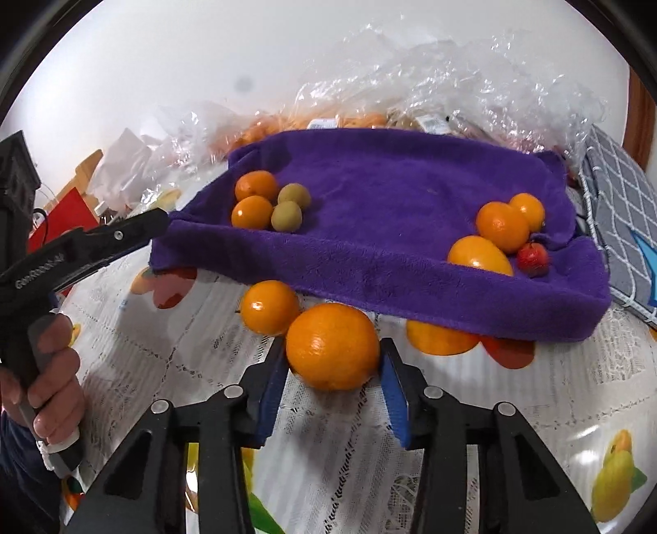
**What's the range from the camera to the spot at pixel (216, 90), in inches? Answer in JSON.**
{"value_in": 15.2}

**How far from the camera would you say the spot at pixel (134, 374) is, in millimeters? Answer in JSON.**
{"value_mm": 133}

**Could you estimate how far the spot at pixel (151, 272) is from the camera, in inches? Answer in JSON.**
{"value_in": 7.9}

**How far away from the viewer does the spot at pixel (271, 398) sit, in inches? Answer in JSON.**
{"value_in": 3.1}

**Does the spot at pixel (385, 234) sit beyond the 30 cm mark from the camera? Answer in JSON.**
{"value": false}

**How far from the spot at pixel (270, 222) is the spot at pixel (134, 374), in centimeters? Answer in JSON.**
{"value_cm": 16.0}

